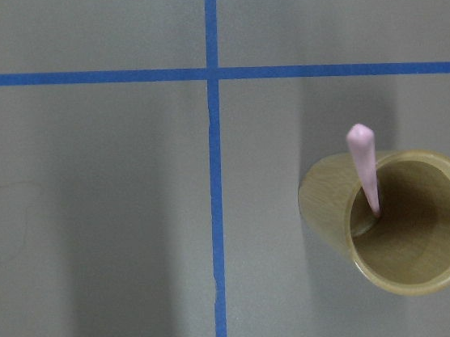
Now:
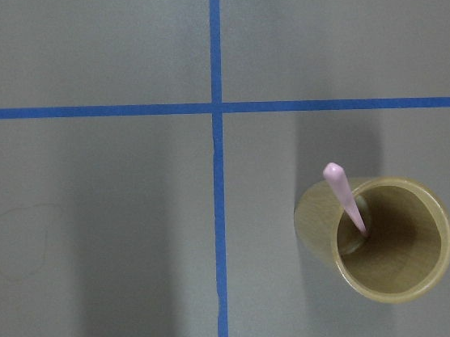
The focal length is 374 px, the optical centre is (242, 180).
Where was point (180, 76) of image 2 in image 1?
[171, 37]
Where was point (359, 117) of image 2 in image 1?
[372, 84]
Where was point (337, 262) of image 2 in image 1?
[351, 248]
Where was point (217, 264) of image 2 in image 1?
[214, 247]
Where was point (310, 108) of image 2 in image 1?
[317, 74]
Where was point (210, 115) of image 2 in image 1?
[204, 81]
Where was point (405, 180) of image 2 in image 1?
[430, 154]
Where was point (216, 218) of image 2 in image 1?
[212, 197]
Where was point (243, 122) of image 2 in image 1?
[242, 90]
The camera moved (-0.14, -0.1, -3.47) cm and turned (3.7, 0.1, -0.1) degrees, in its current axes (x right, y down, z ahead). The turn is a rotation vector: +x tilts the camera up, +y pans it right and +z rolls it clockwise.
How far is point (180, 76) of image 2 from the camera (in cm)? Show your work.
Match in image 1: (171, 37)
Lens distortion: small
Corrected for the turn = (171, 37) rotated by (-3.7, -0.1, 0.1) degrees = (172, 64)
Shift in y = 64 - 76 = -12 px
Pixels from centre = 64 - 180 = -116 px
Depth = (focal length * move down - pixels from centre * move ahead) / shift = (374 * (-0.1) - (-116) * (-3.47)) / (-12) = (-37.4 - 402.52) / (-12) = -439.92 / (-12) = 36.7 cm
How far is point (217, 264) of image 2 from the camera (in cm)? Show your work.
Match in image 1: (214, 247)
Lens distortion: small
Corrected for the turn = (214, 247) rotated by (-3.7, -0.1, 0.1) degrees = (213, 272)
Shift in y = 272 - 264 = 8 px, too small to triangulate
Estimated depth: about 36.3 cm
